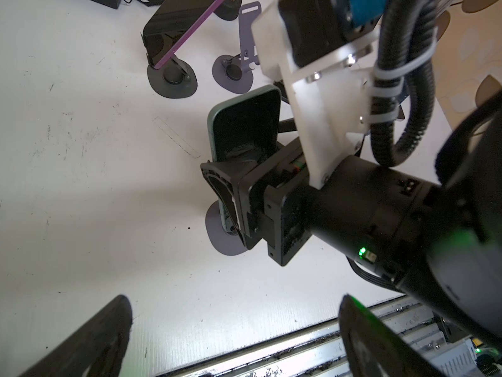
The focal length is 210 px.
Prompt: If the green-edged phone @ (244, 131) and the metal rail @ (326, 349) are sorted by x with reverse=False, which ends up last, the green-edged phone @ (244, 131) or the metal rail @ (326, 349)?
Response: the metal rail

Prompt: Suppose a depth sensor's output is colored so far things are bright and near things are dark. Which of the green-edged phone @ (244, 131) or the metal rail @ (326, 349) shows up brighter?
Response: the metal rail

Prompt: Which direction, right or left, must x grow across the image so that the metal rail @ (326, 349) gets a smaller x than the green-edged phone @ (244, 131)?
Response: left

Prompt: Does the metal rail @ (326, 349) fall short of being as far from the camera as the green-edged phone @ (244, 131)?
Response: no

